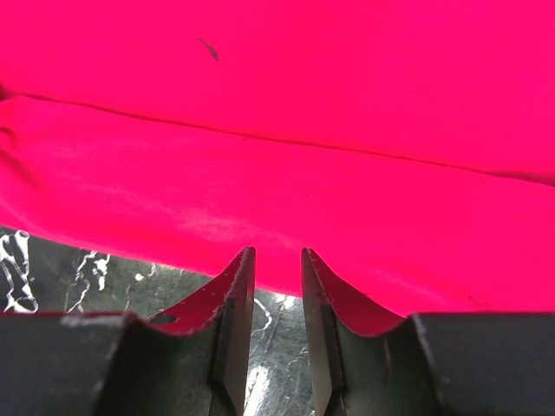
For this image, determine the depth of point (519, 105).
20.7 cm
How far apart, point to point, are point (297, 343) and point (238, 66)?
20.8 cm
Which of point (297, 343) and point (397, 79) is at the front, depth-wise?
point (397, 79)
Measure how far the shirt seen at (303, 87) and point (519, 105) are from each other.
13.3 cm
The shirt seen at (303, 87) is how far from the camera?
21.6 cm
the camera and point (263, 177) less than 10 cm apart?
nope
